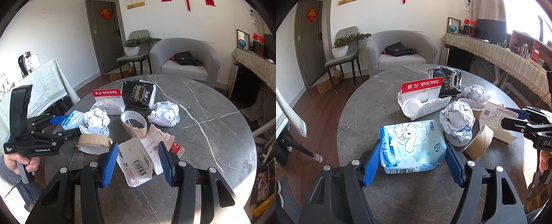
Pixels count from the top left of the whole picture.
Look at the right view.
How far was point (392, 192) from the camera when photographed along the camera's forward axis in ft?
0.287

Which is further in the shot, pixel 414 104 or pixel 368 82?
pixel 368 82

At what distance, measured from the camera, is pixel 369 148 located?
0.408 feet

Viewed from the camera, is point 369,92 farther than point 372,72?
No

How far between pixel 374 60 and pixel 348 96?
548 millimetres

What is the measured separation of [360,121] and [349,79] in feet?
5.365

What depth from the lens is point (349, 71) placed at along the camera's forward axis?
139.3 cm

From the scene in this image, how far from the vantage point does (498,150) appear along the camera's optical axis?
4.97 inches

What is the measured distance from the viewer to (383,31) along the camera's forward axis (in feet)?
3.518

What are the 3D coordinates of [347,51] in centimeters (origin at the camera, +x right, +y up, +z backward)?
(-82.6, 76.8, -98.1)

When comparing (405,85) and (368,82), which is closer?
(405,85)

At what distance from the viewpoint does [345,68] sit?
1.334 m

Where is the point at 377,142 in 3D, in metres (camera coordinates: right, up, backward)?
(-0.039, -0.032, -0.106)

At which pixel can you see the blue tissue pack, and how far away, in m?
[412, 146], 0.109 m

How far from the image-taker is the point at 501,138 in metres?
0.134

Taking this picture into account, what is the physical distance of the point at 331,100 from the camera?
100.8 cm

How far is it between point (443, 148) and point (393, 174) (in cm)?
6.3

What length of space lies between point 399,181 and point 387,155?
0.112ft

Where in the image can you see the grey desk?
(372, 103)
